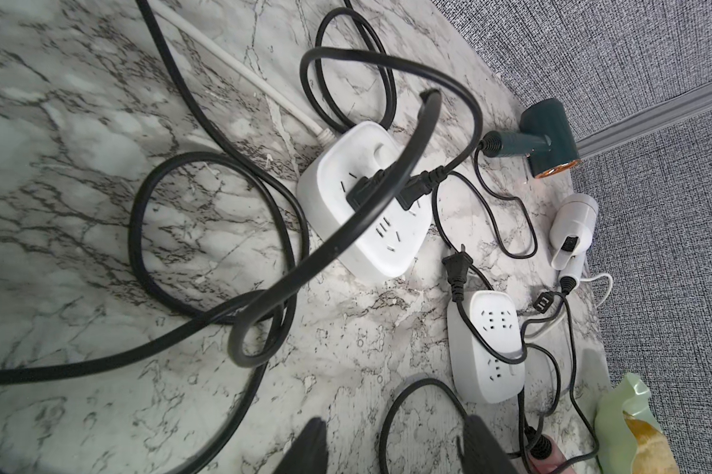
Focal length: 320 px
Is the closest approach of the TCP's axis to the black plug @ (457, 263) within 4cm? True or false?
false
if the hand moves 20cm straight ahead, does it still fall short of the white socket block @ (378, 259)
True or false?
false
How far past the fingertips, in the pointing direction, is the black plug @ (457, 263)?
~20.2cm
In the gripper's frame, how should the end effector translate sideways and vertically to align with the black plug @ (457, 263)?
right: 6.5cm and down: 5.9cm
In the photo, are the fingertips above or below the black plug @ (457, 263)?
below
